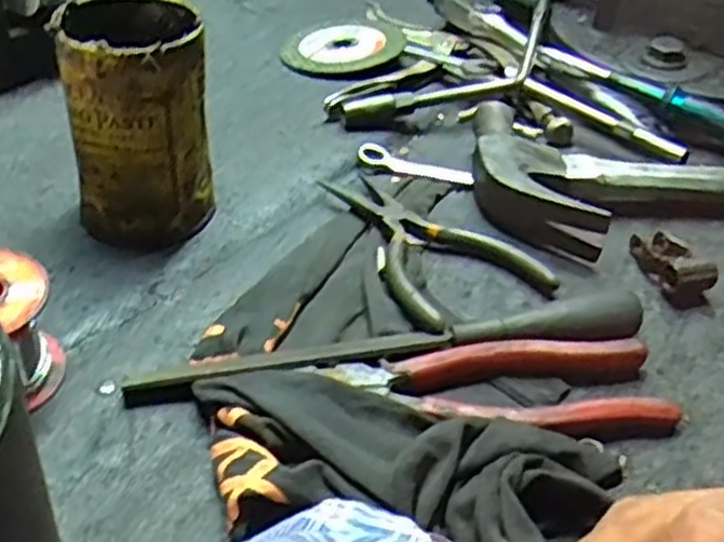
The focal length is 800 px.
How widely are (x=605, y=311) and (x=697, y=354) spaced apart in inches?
2.24

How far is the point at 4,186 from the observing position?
1.582 ft

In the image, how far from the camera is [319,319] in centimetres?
40.8

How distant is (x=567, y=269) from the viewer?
461 mm

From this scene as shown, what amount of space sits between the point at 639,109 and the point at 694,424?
262mm

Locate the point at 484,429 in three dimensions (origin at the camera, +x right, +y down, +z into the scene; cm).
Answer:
(5.0, 6.5, 32.9)

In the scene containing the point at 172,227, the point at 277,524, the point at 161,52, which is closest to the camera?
the point at 277,524

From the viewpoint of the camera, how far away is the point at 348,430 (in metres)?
0.344

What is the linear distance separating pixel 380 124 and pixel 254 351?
244 mm

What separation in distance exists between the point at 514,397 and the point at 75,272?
0.232 meters

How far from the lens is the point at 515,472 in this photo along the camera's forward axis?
1.010 feet

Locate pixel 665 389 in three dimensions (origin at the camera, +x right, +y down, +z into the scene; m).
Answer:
(0.148, 0.058, 0.397)

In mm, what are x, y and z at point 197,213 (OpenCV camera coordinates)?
(-92, -32, 448)

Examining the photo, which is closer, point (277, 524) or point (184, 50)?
point (277, 524)

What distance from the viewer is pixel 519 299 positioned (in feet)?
1.440

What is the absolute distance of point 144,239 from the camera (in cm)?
43.6

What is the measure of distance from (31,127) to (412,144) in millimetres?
258

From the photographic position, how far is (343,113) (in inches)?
22.18

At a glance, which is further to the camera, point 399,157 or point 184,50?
point 399,157

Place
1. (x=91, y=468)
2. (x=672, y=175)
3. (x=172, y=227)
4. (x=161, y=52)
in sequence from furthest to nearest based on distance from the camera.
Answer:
(x=672, y=175) > (x=172, y=227) > (x=161, y=52) > (x=91, y=468)

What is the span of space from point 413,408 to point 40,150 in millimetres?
316

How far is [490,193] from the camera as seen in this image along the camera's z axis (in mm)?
480

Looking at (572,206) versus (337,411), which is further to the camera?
(572,206)
